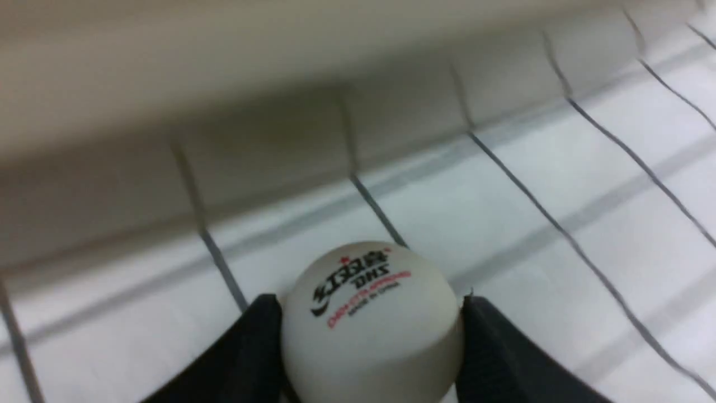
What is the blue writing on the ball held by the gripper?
The writing on the ball is black and red, not blue.
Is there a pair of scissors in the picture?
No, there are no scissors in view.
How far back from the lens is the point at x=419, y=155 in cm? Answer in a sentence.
The camera is 16.6 cm from the point at x=419, y=155.
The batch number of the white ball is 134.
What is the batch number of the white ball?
It is 134.
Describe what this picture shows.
A white ball with black and red printing is held between two dark gripper fingers, in front of a pale surface crossed by dark lines and soft grey shadows.
